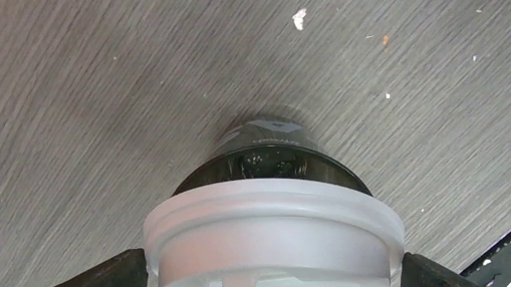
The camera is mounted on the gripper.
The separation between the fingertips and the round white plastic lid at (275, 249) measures 0.03 m.
